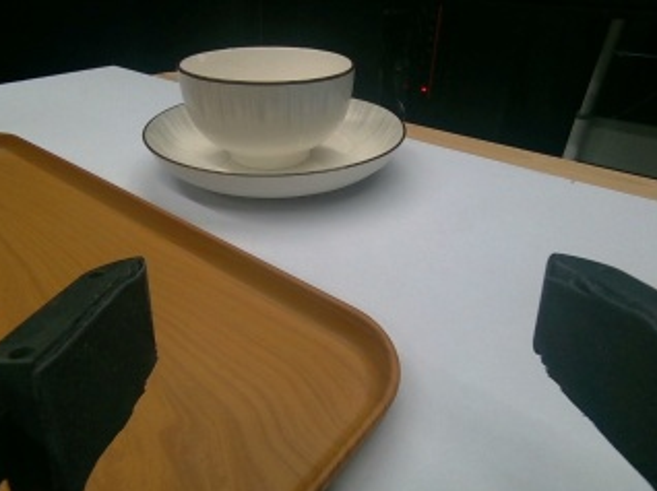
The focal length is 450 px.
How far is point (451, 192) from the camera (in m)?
0.300
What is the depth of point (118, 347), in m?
0.071
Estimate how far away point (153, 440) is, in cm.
14.1
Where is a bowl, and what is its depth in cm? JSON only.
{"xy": [267, 93], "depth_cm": 24.6}
